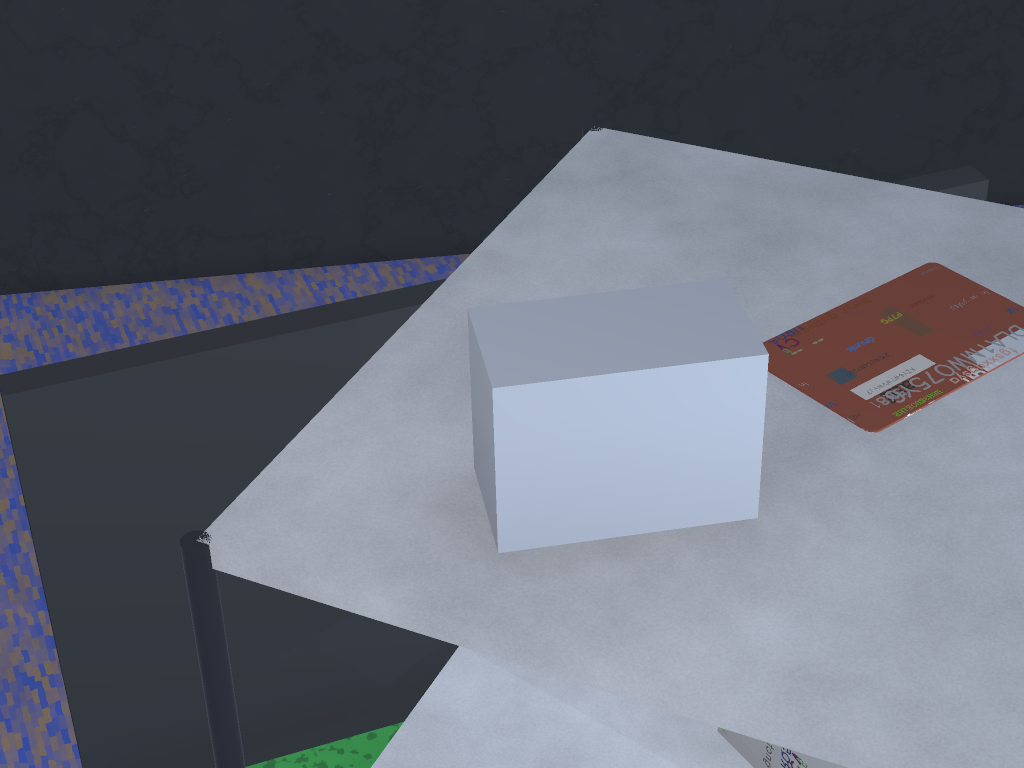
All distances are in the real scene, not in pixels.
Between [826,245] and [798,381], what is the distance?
8.3 cm

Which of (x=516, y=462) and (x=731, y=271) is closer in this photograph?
(x=516, y=462)

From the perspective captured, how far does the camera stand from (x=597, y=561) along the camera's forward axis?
482 mm

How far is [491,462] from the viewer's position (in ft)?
1.560

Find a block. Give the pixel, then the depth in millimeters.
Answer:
(616, 413), 467 millimeters

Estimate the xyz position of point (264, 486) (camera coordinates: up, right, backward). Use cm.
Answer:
(-2.8, -6.9, -51.2)

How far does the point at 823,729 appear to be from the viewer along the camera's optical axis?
1.410ft

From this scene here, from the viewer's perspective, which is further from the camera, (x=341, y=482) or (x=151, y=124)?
(x=151, y=124)

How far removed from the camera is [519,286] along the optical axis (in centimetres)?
59.6

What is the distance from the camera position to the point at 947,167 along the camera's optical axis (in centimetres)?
332.4

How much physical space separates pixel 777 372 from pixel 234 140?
8.671ft

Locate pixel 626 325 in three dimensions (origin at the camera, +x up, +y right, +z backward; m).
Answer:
(0.015, 0.030, -0.478)

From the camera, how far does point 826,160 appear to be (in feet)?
10.766

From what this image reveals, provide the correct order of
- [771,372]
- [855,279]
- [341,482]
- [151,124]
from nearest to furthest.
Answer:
[341,482] → [771,372] → [855,279] → [151,124]

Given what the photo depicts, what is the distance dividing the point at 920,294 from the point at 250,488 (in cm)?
22.3

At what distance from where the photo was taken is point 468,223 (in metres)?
3.255

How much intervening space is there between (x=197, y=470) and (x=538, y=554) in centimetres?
54.3

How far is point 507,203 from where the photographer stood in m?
3.243
